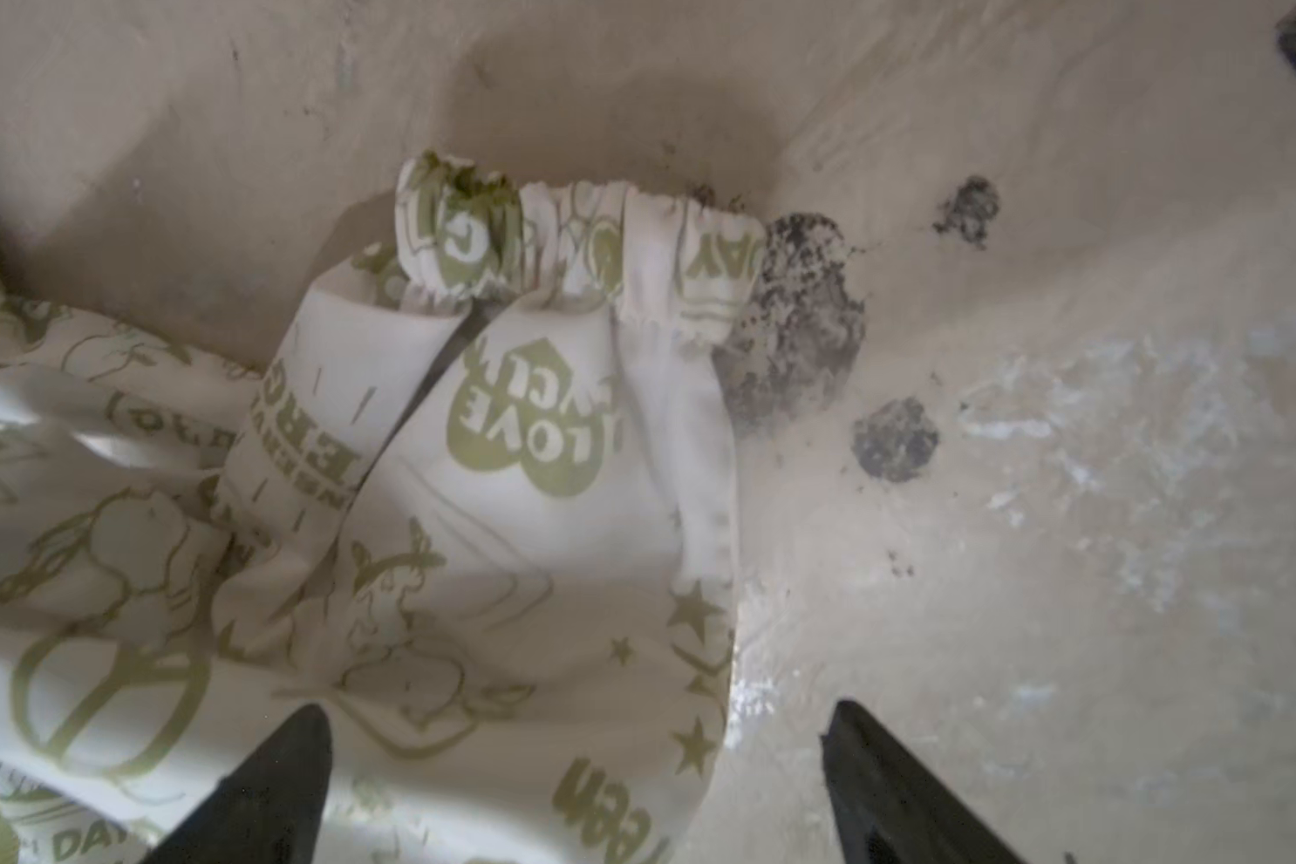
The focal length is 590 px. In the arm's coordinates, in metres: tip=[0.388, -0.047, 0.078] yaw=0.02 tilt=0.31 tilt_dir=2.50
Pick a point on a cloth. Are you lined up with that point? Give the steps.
Cloth: at (85, 546)
Spot straight below the gripper: (638, 532)
Offset right in the image: about -0.112 m
Offset up in the image: about 0.012 m (measured in the arm's xy plane; from this camera angle, the point appears below the landing spot)
Image right, in the arm's axes = (cos(yaw), sin(yaw)) = (cos(0.02), sin(0.02)) = (1.000, 0.020)
Image up, in the arm's axes = (-sin(yaw), cos(yaw)) = (-0.020, 1.000)
Move = offset right * image right + offset up * image up = -0.112 * (1.000, 0.020) + 0.012 * (-0.020, 1.000) = (-0.112, 0.010) m
Goal = tip + move = (0.388, -0.047) + (-0.112, 0.010) = (0.276, -0.037) m
Length of the move = sqrt((-0.112)^2 + 0.010^2) = 0.112 m
Lined up (within 0.02 m)? 0.112 >= 0.02, so no
